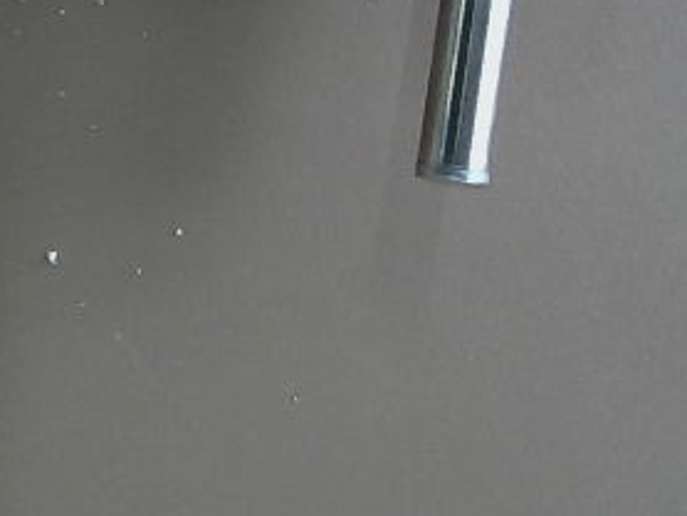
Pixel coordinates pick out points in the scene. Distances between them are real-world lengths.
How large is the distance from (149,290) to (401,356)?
0.254ft

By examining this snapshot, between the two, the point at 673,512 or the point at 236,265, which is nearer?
the point at 236,265

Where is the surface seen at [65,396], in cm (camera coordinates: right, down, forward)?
(-8.1, 4.0, 33.5)

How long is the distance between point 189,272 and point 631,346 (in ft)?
0.447

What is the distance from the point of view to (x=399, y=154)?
0.337 metres

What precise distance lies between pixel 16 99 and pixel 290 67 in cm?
7.9

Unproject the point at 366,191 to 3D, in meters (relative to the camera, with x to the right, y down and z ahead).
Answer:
(0.007, -0.020, 0.337)

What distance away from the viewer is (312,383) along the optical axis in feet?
1.128

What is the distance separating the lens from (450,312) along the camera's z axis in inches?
13.63

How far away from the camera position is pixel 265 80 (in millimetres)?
329

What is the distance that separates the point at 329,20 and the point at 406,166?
1.91 inches

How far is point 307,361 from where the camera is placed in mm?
343

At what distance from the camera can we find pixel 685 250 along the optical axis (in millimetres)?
353

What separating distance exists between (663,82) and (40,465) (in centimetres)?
21.7

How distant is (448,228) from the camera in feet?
1.123

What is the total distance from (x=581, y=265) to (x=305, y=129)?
0.094 metres

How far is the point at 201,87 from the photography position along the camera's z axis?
0.327m

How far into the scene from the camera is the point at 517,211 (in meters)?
0.345

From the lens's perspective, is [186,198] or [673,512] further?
[673,512]

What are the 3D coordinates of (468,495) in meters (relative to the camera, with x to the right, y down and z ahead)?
(0.038, 0.071, 0.355)
